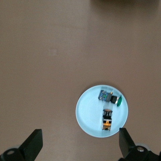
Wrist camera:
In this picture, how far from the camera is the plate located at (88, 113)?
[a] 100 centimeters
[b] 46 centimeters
[b]
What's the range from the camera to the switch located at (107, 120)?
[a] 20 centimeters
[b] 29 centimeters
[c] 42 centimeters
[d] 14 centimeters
[c]
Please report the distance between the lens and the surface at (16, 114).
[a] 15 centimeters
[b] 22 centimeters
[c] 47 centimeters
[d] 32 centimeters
[c]
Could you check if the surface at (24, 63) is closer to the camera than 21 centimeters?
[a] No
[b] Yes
[a]
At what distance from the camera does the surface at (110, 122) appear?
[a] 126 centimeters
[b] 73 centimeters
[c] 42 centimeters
[c]
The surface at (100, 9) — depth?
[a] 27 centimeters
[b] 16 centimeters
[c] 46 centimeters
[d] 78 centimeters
[c]
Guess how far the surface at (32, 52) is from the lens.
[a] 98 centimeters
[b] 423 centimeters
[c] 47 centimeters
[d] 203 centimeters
[c]
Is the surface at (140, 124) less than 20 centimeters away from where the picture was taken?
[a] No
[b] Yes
[a]
